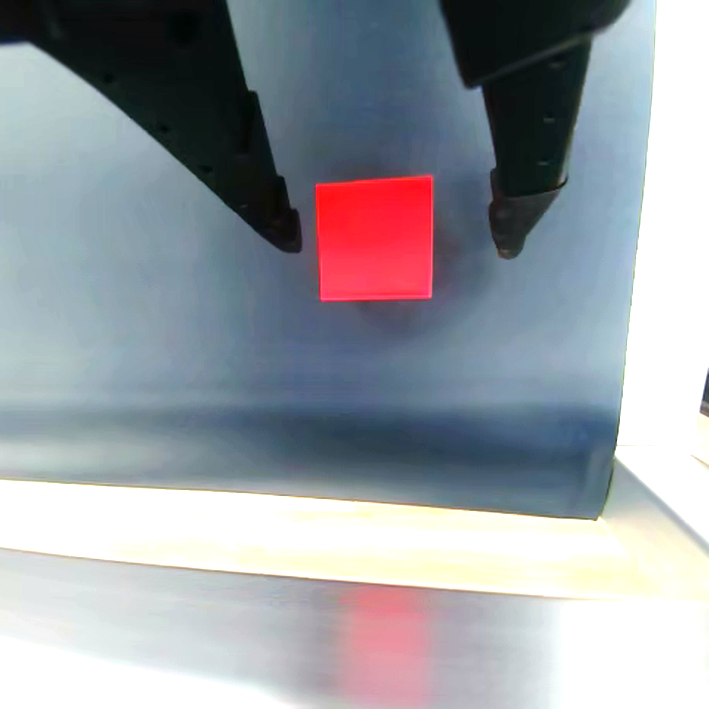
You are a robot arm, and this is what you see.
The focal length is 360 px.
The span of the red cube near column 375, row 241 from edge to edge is 1.2 inches.
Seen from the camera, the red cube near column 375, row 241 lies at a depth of 3.7 inches.
